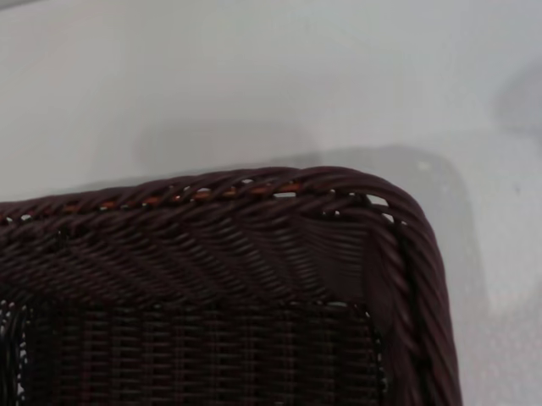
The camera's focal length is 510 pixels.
Answer this for the image: pixel [352, 26] closer to the camera than pixel [55, 182]? Return JSON.

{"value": true}

Checking: how far is pixel [58, 100] from my camera right now (cm)? Return JSON.

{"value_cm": 38.3}

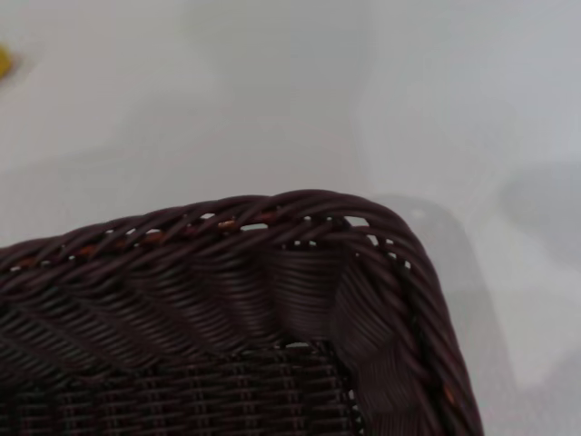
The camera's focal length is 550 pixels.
Answer this for the image: pixel [322, 347] closer to the camera than pixel [204, 105]? Return JSON.

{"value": true}

Checking: how far is pixel [421, 187] from my camera right now (cm)? Return JSON.

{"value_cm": 29.7}

